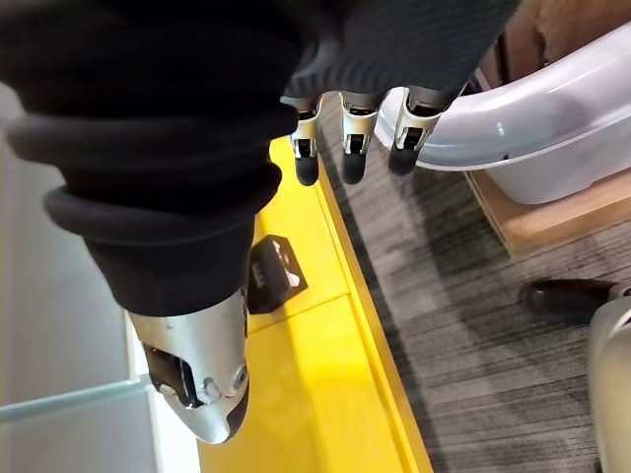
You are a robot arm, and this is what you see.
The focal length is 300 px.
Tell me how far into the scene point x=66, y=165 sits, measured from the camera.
Approx. 0.043 m.
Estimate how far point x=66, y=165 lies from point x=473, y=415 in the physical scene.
Approx. 0.674 m.
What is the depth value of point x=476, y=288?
Approx. 0.561 m.
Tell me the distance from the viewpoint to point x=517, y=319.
Approx. 0.520 m.
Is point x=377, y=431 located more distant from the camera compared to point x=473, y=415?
No.
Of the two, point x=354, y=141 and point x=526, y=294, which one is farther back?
Point x=526, y=294.
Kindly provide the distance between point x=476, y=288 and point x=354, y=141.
Approx. 0.517 m.
